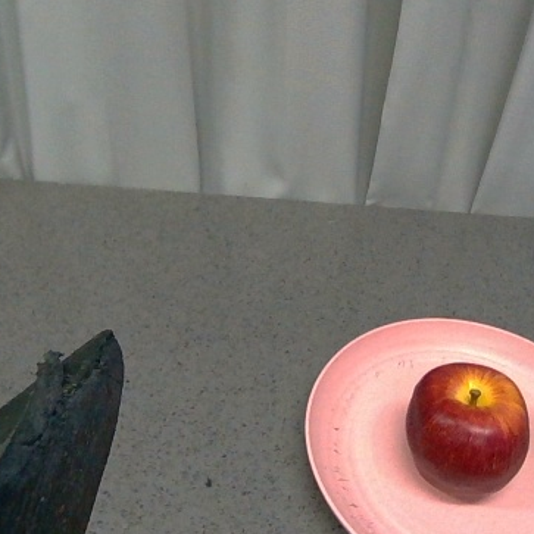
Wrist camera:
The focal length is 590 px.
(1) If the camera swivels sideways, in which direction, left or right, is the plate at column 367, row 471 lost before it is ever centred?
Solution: left
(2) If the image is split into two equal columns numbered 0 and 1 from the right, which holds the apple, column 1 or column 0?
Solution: column 0
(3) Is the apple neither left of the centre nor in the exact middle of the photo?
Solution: yes
